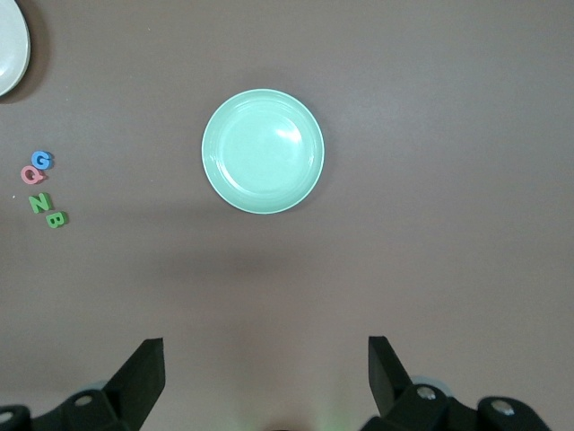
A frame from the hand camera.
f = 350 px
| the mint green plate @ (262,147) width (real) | 20 cm |
